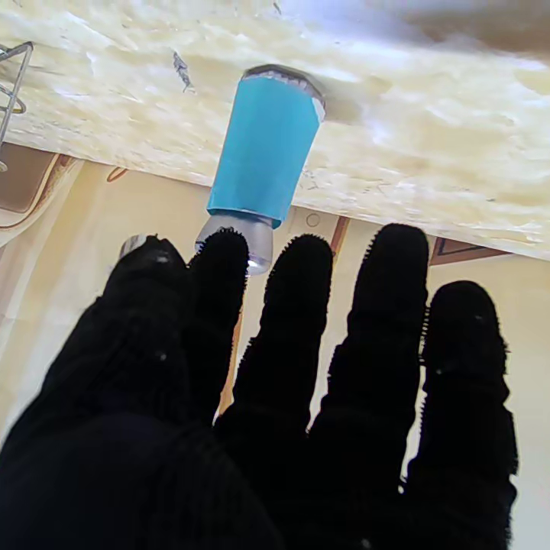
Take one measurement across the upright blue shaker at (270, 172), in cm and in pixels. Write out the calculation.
Real size ≈ 3.8 cm
Opposite edges: (220, 154), (298, 182)
Apparent size = √((298 - 220)² + (182 - 154)²) = 83 px
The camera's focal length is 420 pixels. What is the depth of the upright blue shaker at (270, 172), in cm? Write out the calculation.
Depth = focal length · real size / apparent size = 420 · 3.8 / 83 = 19.2 cm
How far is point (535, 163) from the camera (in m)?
0.197
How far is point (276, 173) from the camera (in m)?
0.185
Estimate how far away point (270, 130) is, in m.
0.183
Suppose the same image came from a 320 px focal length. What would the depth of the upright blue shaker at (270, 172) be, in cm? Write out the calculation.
Depth = focal length · real size / apparent size = 320 · 3.8 / 83 = 14.7 cm
